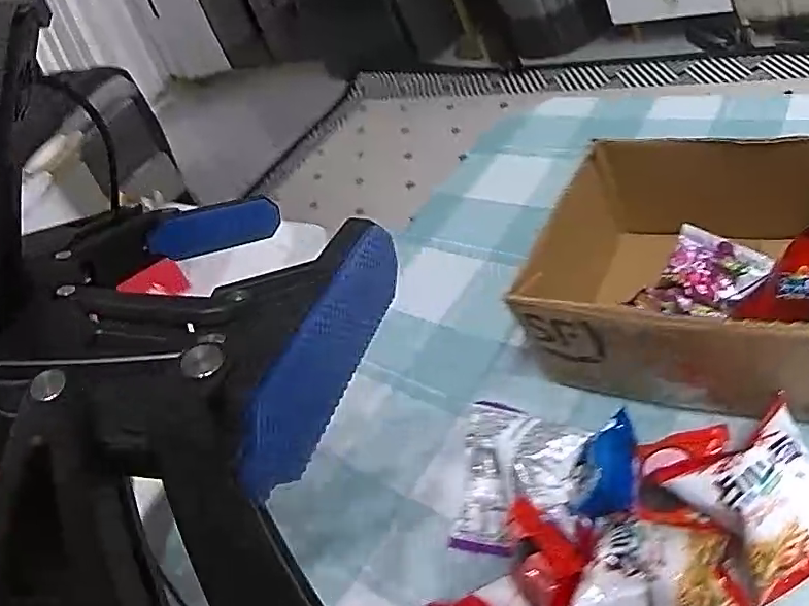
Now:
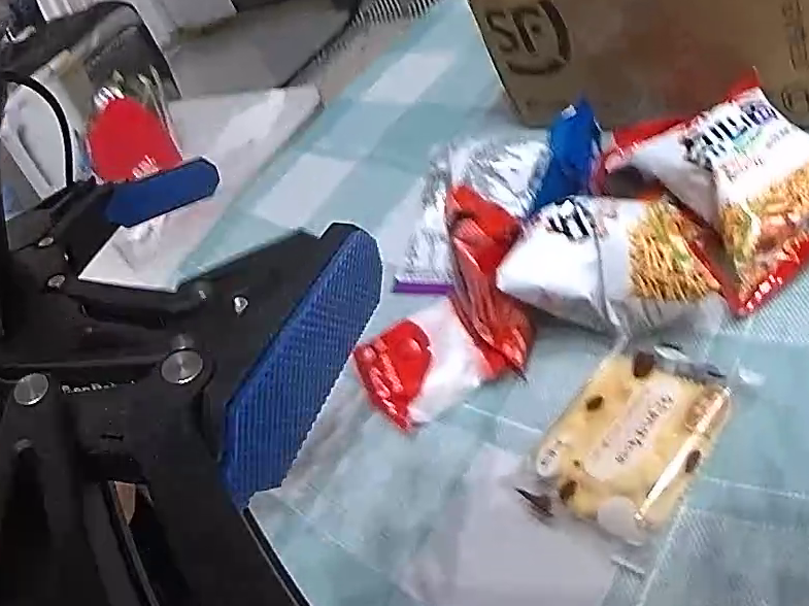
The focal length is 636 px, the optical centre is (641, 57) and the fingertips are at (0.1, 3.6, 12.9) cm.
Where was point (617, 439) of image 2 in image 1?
out of view
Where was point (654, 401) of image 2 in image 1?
out of view
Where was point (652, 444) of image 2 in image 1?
out of view
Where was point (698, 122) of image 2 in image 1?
[731, 467]
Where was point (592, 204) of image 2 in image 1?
[641, 545]
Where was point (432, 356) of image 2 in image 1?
out of view
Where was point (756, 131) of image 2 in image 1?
[781, 471]
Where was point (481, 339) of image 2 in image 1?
out of view
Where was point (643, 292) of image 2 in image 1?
out of view
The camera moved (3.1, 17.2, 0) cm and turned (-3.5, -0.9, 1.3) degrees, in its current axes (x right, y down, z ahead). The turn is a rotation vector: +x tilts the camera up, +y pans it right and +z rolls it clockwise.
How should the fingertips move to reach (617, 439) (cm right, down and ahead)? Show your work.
Same point in image 1: out of view, so can't triangulate
Depth by eye ~ 21.5 cm
Right of the camera ~ -1.0 cm
Down from the camera ~ 14.8 cm
From the fingertips = (right, down, depth) - fingertips = (-1.0, 14.8, 21.5) - (0.1, 3.6, 12.9) = (-1.1, 11.2, 8.6) cm
Would the fingertips close on that exact spot? no
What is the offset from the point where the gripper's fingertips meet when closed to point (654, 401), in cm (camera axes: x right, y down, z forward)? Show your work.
Same point in image 1: out of view, so can't triangulate
Depth by eye ~ 22.7 cm
Right of the camera ~ 0.5 cm
Down from the camera ~ 13.7 cm
From the fingertips = (right, down, depth) - fingertips = (0.5, 13.7, 22.7) - (0.1, 3.6, 12.9) = (0.4, 10.1, 9.8) cm
Would the fingertips close on that exact spot? no
